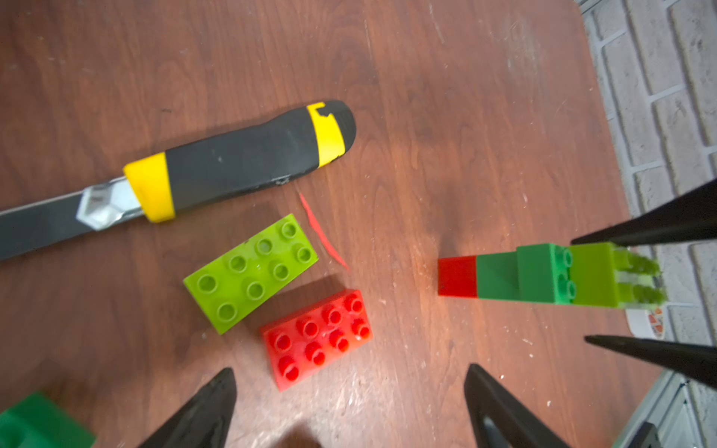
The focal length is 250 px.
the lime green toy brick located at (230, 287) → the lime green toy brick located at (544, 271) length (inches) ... 7
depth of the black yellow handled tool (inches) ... 6
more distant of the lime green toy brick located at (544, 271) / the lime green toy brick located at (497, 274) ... lime green toy brick located at (497, 274)
